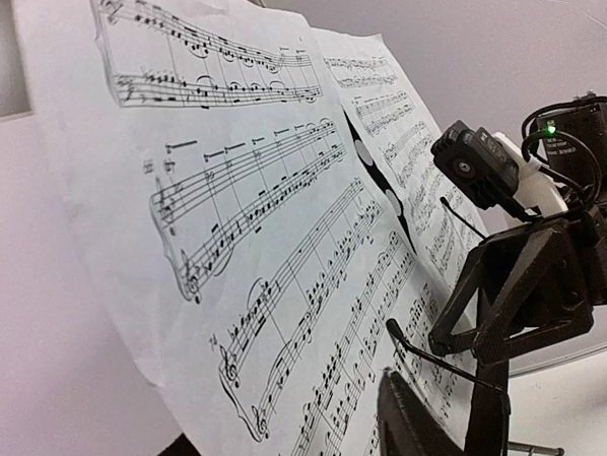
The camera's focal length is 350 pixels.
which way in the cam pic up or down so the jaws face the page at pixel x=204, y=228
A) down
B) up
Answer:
B
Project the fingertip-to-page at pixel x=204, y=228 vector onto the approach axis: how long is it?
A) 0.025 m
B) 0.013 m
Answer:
A
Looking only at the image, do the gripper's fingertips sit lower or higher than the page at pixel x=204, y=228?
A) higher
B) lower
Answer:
B
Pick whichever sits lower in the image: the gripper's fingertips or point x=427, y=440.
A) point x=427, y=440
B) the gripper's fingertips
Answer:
A
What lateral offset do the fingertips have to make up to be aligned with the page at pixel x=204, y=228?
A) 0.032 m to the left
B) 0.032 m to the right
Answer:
A
